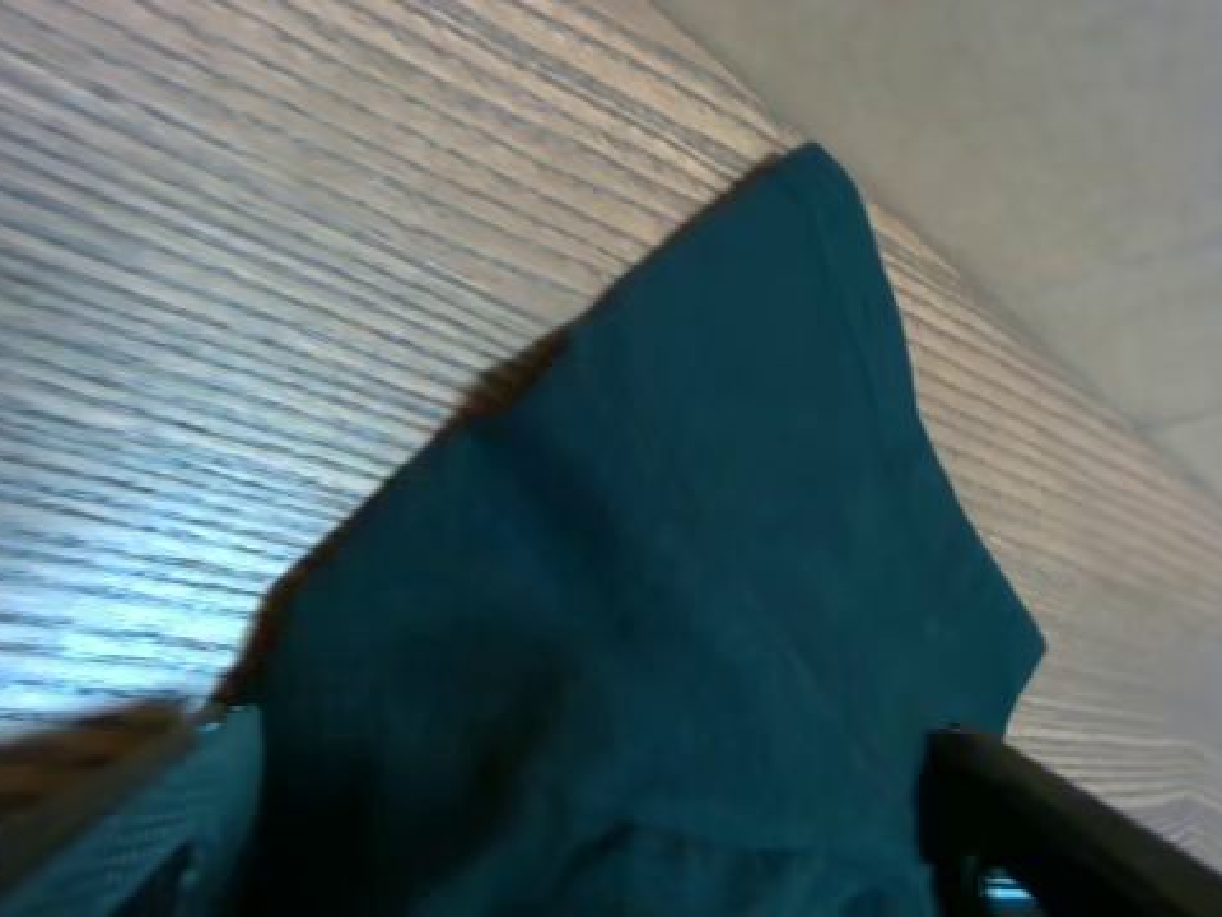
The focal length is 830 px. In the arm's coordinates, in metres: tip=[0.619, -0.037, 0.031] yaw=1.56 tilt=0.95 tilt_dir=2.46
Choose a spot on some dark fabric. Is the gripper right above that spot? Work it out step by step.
Dark fabric: at (647, 622)
Going straight down, the gripper lands at: (443, 732)
Offset right in the picture: about 0.040 m
Offset up in the picture: about 0.016 m
Picture right, in the arm's axes = (cos(yaw), sin(yaw)) = (cos(1.56), sin(1.56)) = (0.011, 1.000)
Picture up, in the arm's axes = (-sin(yaw), cos(yaw)) = (-1.000, 0.011)
Move = offset right * picture right + offset up * picture up = 0.040 * (0.011, 1.000) + 0.016 * (-1.000, 0.011) = (-0.016, 0.040) m
Goal = tip + move = (0.619, -0.037) + (-0.016, 0.040) = (0.603, 0.003) m
Length of the move = sqrt((-0.016)^2 + 0.040^2) = 0.043 m
Lined up (within 0.02 m)? 0.043 >= 0.02, so no
